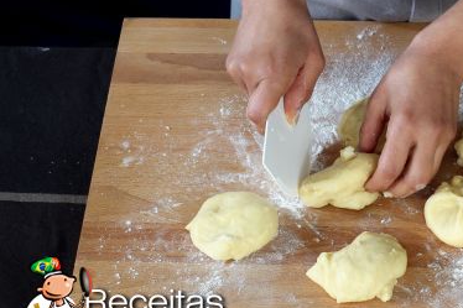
nearer to lens (point (x=367, y=69) / the dough portion @ (x=360, y=269)): the dough portion @ (x=360, y=269)
point (x=199, y=130) depth from viewpoint: 4.3 feet
the plastic dough scraper @ (x=287, y=149) camera range: 4.0 feet
point (x=298, y=236) depth estimate: 4.1 feet
